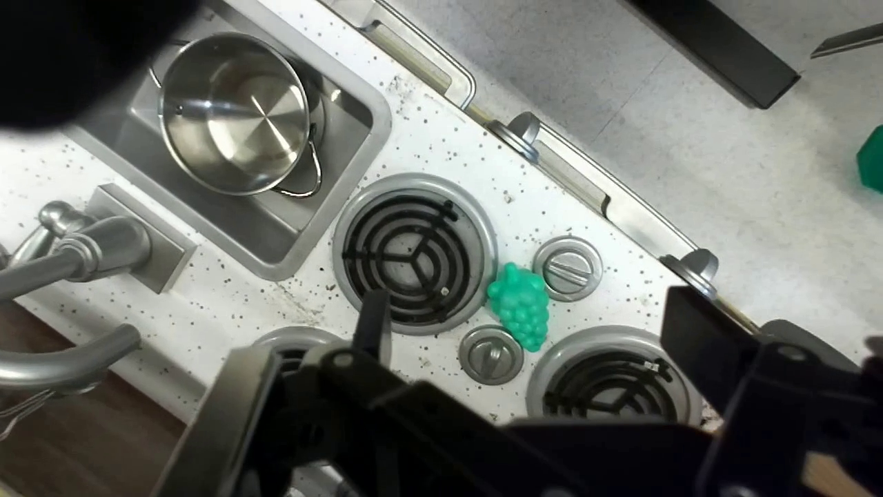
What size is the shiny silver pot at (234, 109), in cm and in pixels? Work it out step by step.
Physical span: about 12.3 cm
Opposite edges: (219, 33), (251, 194)
Span in the image = sqrt((251 - 219)^2 + (194 - 33)^2) = 164 px
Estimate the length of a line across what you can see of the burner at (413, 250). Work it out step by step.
Physical span: about 12.9 cm
Opposite edges: (345, 208), (483, 294)
Span in the image = sqrt((483 - 345)^2 + (294 - 208)^2) = 163 px
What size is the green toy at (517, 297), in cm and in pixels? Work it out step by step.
Physical span: about 5.6 cm
Opposite edges: (497, 277), (547, 327)
Span in the image = sqrt((547 - 497)^2 + (327 - 277)^2) = 71 px
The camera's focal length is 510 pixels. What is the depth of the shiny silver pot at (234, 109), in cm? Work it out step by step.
Distance from the camera = focal length * physical span / span in the image = 510 * 12.3 / 164 = 38.2 cm
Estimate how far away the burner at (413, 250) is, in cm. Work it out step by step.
Distance from the camera = focal length * physical span / span in the image = 510 * 12.9 / 163 = 40.4 cm
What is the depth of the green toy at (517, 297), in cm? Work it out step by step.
Distance from the camera = focal length * physical span / span in the image = 510 * 5.6 / 71 = 40.2 cm
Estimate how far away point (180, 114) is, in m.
0.412
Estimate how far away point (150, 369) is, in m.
0.471
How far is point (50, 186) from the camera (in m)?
0.436
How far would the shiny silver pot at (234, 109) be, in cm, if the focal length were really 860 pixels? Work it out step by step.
Distance from the camera = focal length * physical span / span in the image = 860 * 12.3 / 164 = 64.5 cm
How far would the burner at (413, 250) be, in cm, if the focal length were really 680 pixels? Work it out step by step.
Distance from the camera = focal length * physical span / span in the image = 680 * 12.9 / 163 = 53.8 cm
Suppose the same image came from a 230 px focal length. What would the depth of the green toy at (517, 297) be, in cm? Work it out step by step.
Distance from the camera = focal length * physical span / span in the image = 230 * 5.6 / 71 = 18.1 cm
